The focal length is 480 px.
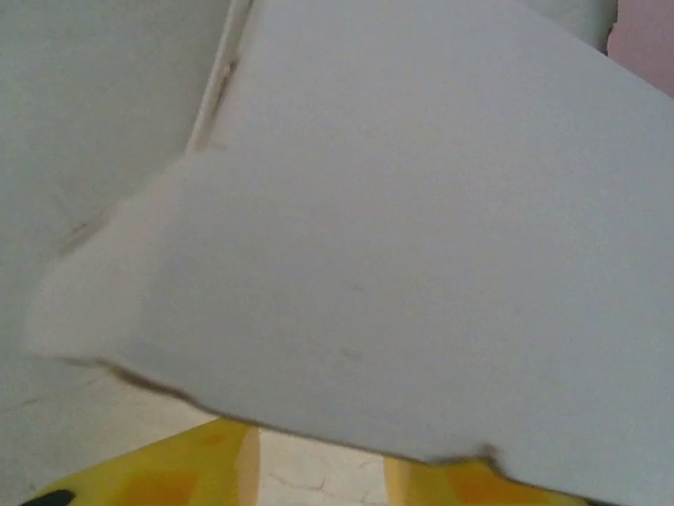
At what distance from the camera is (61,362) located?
11.7 cm

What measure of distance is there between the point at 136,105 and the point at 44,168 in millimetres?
31

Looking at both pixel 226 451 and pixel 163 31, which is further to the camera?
pixel 163 31

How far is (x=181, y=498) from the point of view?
70mm

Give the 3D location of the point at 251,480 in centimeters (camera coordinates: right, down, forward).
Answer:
(-1.5, 4.1, 8.5)

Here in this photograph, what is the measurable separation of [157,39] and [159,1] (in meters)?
0.014

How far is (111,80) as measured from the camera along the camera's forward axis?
13.7cm

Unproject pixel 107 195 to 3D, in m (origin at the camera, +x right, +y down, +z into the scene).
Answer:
(-0.064, -0.016, 0.130)

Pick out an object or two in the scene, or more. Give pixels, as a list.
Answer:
- box [423, 232]

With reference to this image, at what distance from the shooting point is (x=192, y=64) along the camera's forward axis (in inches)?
5.87

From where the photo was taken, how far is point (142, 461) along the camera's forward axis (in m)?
0.070

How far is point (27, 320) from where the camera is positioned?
0.116 meters

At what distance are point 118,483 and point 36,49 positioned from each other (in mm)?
122

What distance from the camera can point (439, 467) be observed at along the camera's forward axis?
7.0 centimetres

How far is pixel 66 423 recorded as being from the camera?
115mm

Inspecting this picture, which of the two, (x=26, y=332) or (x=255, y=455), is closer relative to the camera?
(x=255, y=455)

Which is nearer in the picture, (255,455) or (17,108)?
(255,455)

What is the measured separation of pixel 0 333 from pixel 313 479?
0.092 m
